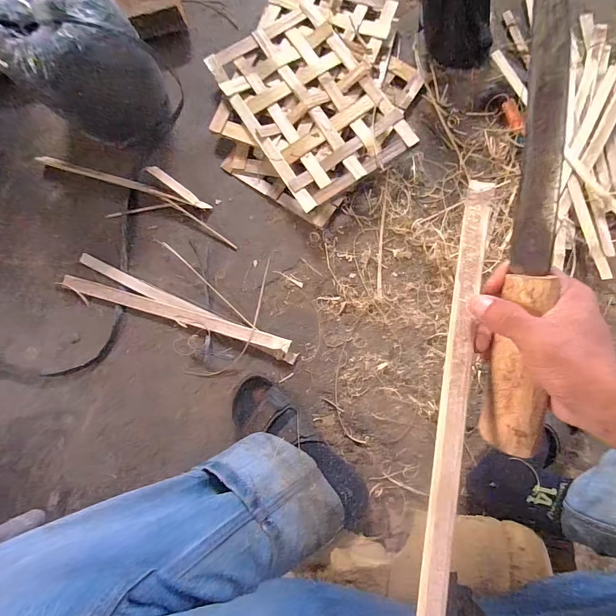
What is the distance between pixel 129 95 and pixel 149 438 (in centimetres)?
56.8

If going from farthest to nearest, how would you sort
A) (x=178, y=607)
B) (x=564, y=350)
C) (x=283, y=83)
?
(x=283, y=83), (x=178, y=607), (x=564, y=350)

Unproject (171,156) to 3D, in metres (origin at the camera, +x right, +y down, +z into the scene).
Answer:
(-0.236, -0.270, 0.672)

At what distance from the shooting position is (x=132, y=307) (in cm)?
64.4

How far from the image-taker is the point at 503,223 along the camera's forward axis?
575 mm

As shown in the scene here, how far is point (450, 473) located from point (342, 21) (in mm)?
756

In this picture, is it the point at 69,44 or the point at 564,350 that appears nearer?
the point at 564,350

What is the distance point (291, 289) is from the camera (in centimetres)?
62.3

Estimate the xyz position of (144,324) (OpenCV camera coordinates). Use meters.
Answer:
(-0.275, 0.030, 0.642)

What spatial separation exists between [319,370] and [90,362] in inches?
15.57

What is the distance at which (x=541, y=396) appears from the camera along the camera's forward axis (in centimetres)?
22.0

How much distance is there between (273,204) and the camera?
64.9 cm

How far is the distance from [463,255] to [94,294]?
627 millimetres

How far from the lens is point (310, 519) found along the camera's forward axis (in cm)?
40.2

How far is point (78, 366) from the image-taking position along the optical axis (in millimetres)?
650

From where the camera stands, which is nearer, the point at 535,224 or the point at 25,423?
the point at 535,224

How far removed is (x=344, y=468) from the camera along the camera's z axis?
19.95 inches

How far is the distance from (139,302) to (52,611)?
479mm

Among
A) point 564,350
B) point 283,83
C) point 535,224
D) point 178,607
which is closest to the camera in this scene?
point 564,350

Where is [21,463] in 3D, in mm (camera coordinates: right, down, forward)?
(-482, 267, 649)

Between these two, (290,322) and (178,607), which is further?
(290,322)

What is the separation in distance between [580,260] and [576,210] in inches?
3.30

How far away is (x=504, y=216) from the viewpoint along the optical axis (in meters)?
0.574
